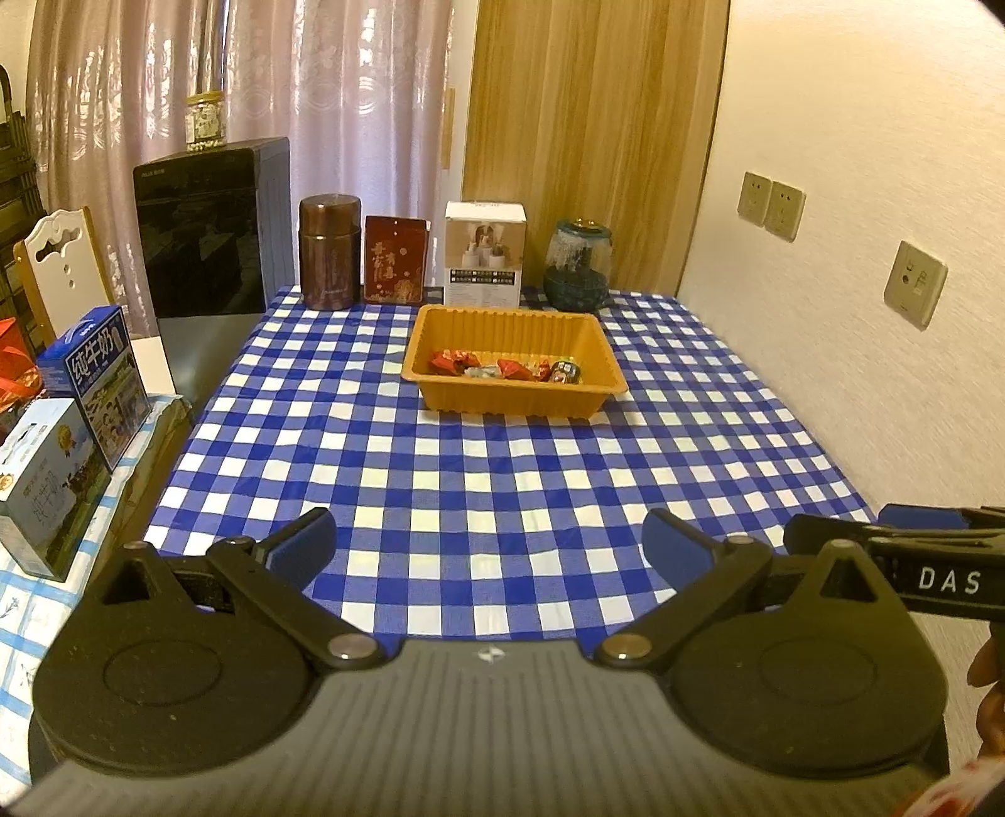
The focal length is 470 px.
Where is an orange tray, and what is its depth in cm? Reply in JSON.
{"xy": [440, 390], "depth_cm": 56.8}
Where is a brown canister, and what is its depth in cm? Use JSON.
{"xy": [330, 252], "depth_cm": 74.8}
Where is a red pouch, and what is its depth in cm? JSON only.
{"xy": [396, 261], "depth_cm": 79.2}
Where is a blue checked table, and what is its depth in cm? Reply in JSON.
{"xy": [503, 478], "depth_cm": 50.9}
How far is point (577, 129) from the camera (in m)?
0.782
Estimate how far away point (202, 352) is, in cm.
100.5
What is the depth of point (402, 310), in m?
0.823
